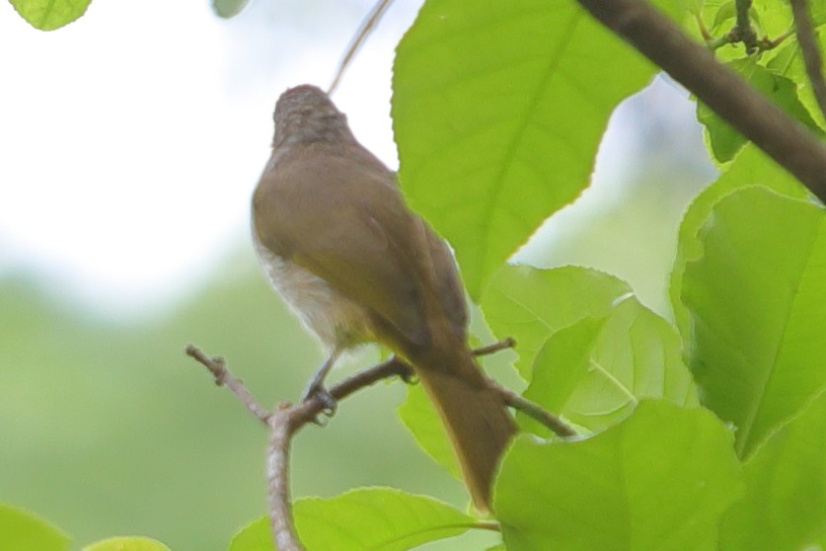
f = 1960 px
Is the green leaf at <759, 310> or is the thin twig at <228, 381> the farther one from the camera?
The thin twig
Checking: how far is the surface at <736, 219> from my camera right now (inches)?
About 25 inches
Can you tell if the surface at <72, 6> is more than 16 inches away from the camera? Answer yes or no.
Yes
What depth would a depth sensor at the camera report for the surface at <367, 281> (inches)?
About 44 inches
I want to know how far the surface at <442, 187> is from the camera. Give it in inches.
About 25 inches
